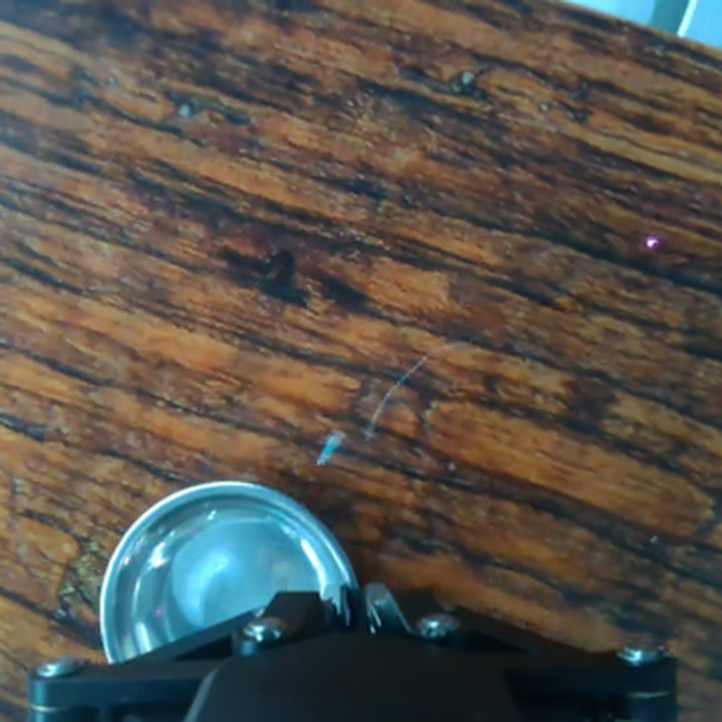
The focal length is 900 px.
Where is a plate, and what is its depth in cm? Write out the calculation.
Location: (201, 574)
Opposite edges: (101, 588), (327, 531)
Apparent span = √((327 - 101)² + (588 - 531)²) = 233 px
Physical span ≈ 6.1 cm
Depth = focal length · physical span / apparent span = 900 · 6.1 / 233 = 23.6 cm
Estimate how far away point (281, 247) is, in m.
0.273
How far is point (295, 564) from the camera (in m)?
0.240
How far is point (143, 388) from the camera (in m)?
0.278
